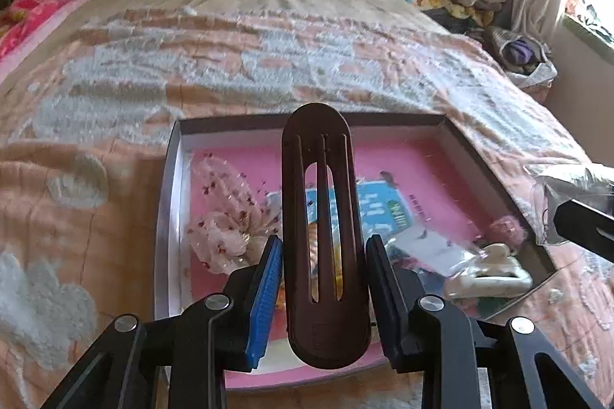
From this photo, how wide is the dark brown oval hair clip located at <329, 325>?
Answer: Roughly 3.0 cm
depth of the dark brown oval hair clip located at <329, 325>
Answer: Roughly 9.8 cm
